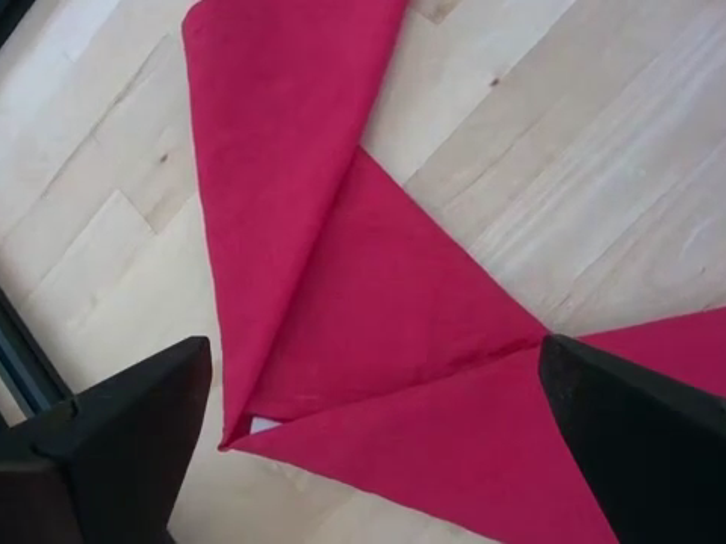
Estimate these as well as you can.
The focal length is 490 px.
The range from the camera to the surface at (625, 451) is 0.083 meters.
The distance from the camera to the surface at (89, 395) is 0.074 meters.
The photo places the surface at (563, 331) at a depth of 0.237 meters.
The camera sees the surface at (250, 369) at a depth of 0.254 meters.
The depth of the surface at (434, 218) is 0.257 meters.
